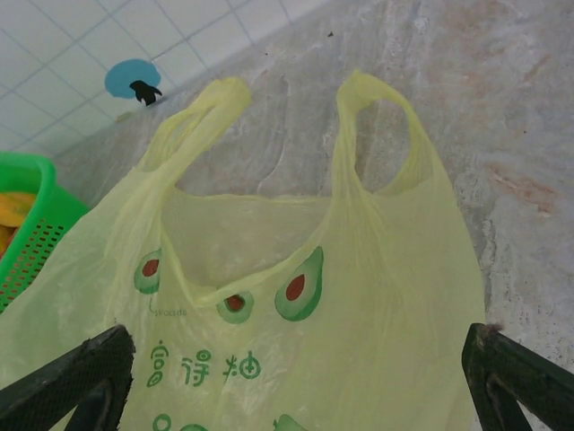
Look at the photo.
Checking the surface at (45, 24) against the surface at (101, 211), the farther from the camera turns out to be the surface at (45, 24).
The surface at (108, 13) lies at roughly 43.9cm from the camera.
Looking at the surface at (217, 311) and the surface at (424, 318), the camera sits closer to the surface at (424, 318).
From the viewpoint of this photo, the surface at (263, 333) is 28.1cm away.
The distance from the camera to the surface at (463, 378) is 20.5cm.
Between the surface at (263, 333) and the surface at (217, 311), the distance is 5.4cm.
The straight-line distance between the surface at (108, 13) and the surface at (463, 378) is 53.6cm.
